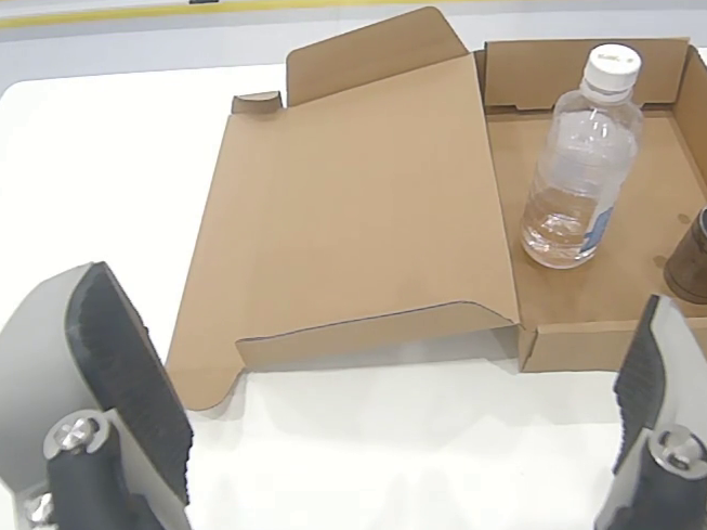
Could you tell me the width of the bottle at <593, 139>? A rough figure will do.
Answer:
57mm
